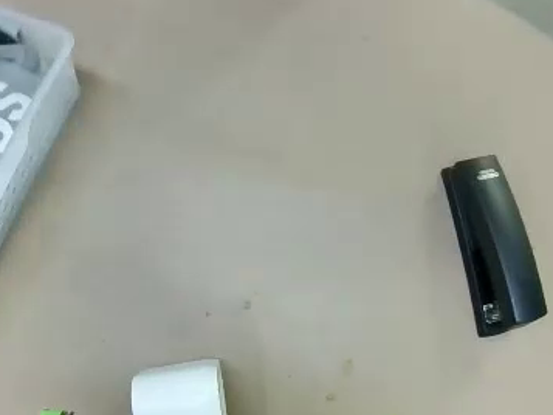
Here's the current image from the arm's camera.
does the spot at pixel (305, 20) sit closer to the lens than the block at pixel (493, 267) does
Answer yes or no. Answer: no
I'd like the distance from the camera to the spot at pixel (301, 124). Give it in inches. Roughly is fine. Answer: 15 inches
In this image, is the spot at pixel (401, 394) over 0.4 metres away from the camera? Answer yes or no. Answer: no
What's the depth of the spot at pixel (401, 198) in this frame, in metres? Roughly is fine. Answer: 0.36 metres
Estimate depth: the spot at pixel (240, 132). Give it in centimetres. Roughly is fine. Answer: 37 centimetres
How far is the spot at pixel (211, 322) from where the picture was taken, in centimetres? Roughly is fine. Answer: 34 centimetres
